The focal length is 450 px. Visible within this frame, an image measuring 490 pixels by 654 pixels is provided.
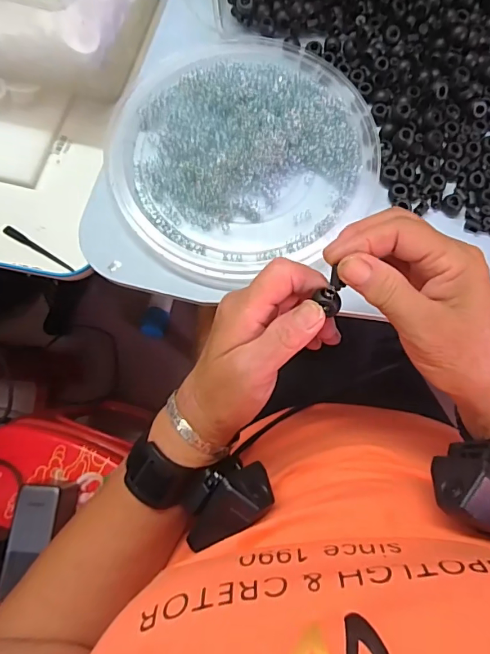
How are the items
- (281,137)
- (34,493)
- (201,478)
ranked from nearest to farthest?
(201,478) → (281,137) → (34,493)

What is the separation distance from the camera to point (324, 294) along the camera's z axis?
261 mm

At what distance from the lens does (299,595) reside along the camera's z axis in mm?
212

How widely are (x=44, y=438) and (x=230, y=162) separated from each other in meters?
0.477

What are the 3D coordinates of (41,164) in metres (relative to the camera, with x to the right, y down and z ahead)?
(-0.219, -0.180, 0.507)

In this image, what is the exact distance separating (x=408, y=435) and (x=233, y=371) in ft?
0.558

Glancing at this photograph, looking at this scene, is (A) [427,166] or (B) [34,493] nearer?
(A) [427,166]

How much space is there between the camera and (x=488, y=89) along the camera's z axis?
1.281 ft

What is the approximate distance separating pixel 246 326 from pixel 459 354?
0.388 feet

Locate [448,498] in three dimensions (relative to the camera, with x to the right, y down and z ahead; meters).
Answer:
(0.112, 0.093, 0.239)

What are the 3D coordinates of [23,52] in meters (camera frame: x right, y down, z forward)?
(-0.218, -0.277, 0.459)

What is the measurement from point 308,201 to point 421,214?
4.09 inches

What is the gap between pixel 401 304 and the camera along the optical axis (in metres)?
0.230

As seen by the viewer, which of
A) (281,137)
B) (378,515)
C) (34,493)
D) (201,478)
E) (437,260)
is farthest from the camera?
(34,493)

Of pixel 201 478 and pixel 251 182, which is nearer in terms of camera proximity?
pixel 201 478

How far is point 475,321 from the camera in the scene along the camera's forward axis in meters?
0.220

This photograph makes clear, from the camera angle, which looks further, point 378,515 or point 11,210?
point 11,210

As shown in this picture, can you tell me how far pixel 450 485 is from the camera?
0.790 ft

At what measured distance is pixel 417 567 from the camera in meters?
0.213

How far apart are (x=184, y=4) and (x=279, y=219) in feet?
0.863

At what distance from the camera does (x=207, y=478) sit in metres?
0.302

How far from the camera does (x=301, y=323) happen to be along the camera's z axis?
26.0 centimetres

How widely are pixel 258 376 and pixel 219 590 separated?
0.103m
